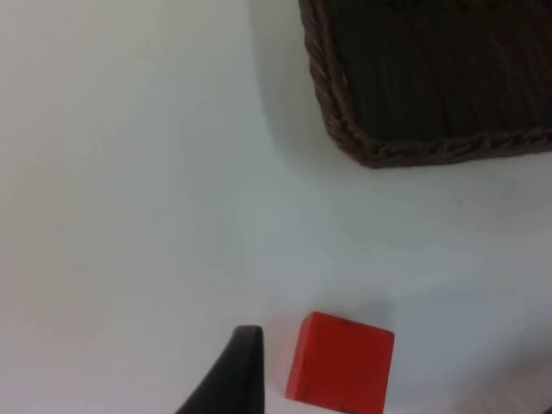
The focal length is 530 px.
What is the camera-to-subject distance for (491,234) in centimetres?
38.1

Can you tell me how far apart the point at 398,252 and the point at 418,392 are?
9.3 centimetres

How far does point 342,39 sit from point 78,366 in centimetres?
29.7

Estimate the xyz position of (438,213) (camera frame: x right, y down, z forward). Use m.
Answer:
(0.115, -0.002, 0.383)

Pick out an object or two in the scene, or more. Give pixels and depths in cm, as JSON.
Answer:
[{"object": "red cube", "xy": [338, 362], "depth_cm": 29.2}]

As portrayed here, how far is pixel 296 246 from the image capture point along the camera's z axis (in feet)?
1.196

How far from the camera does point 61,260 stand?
346 millimetres

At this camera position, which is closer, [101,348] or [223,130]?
[101,348]

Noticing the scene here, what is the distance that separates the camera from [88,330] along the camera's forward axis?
0.332 meters

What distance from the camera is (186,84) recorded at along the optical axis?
40.1 centimetres

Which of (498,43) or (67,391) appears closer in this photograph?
(67,391)

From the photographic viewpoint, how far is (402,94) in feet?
1.300

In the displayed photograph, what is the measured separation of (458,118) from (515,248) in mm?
103

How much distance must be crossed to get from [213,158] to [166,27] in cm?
11.9

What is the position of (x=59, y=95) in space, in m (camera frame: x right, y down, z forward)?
(-0.160, -0.088, 0.388)

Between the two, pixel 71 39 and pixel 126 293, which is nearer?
pixel 126 293

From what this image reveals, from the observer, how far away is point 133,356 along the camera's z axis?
330mm

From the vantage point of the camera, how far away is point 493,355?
0.352 meters
